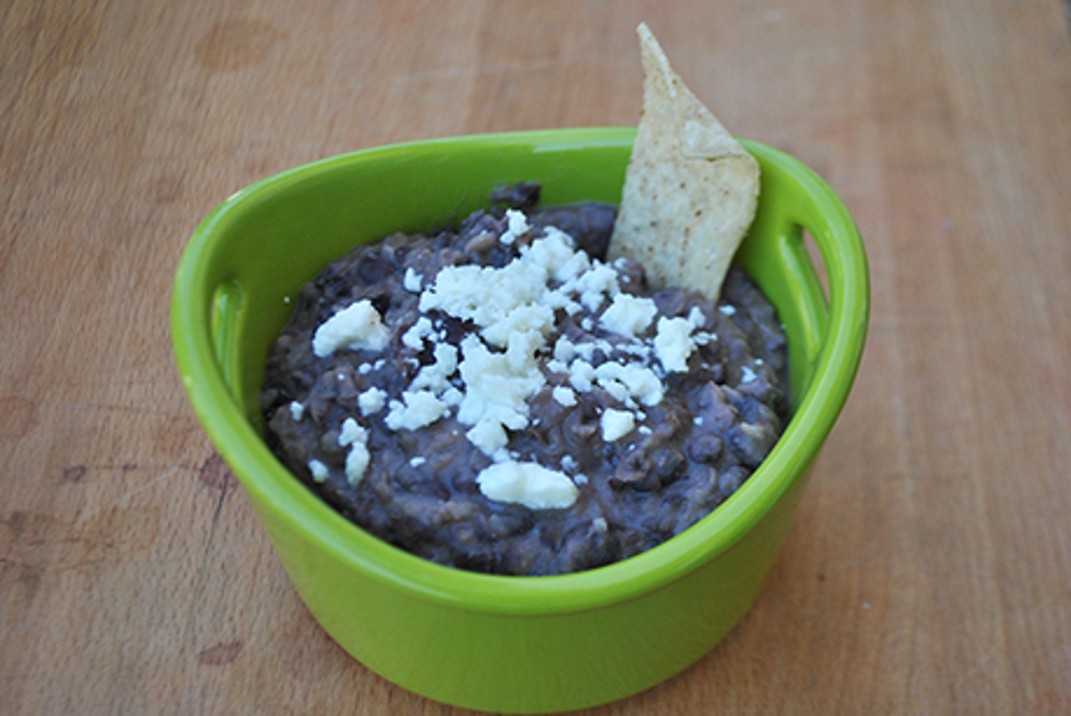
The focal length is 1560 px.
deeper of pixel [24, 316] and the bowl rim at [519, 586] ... pixel [24, 316]
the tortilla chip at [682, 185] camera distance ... 32.2 centimetres
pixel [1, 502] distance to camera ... 31.0 centimetres
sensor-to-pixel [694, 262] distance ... 32.5 centimetres
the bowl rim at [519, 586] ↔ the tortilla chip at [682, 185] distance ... 10.5 centimetres
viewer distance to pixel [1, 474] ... 31.3 centimetres
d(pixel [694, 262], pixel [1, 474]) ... 14.7 centimetres
